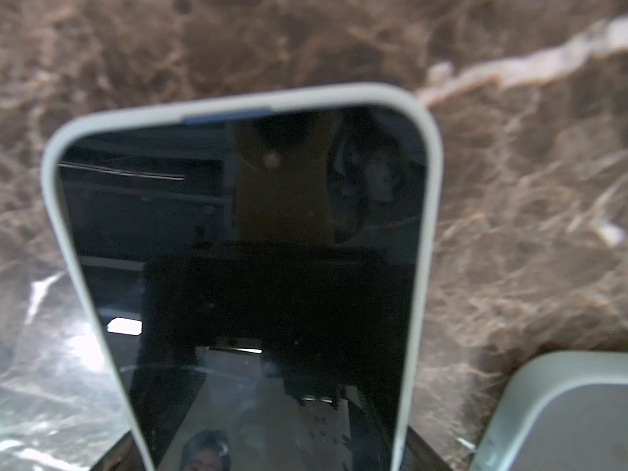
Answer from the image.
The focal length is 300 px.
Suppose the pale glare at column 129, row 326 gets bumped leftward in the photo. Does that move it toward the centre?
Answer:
No
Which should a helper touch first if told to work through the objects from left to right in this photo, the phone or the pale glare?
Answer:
The pale glare
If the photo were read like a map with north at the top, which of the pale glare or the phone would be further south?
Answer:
The pale glare
